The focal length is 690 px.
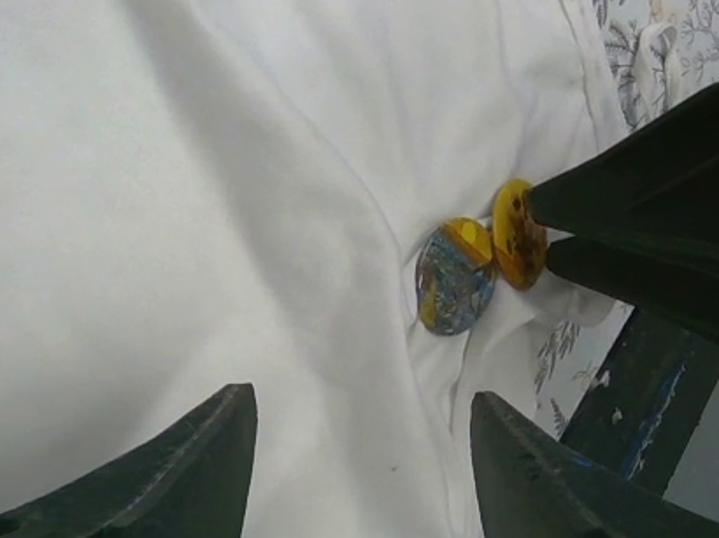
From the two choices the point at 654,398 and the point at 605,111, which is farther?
the point at 654,398

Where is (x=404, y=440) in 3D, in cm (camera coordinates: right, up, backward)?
(1.7, -6.4, -25.1)

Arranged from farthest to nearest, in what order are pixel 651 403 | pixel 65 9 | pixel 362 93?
1. pixel 651 403
2. pixel 362 93
3. pixel 65 9

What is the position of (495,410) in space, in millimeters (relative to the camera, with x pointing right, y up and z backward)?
(25, -26, -125)

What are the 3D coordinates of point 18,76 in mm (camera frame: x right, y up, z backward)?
(-76, 43, -156)

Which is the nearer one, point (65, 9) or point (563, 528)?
point (563, 528)

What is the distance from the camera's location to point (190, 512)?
3.71 inches

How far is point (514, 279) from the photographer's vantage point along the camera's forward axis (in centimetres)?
27.0

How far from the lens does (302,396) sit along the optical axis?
21.8cm

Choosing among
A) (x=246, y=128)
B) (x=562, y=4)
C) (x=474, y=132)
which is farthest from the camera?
(x=562, y=4)

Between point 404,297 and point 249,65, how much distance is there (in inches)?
3.57

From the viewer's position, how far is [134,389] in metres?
0.180

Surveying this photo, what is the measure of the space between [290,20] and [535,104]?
125mm

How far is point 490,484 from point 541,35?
0.216 m

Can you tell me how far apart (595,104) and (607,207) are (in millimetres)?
104

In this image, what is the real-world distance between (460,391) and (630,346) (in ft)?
0.481

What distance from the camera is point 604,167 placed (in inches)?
9.36

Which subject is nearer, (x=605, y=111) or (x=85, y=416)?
(x=85, y=416)

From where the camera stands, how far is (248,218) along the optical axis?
0.648 ft

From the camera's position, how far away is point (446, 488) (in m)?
0.272

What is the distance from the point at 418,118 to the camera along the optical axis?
0.239 m

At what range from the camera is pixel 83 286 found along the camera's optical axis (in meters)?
0.169

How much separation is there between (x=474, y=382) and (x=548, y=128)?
0.365ft
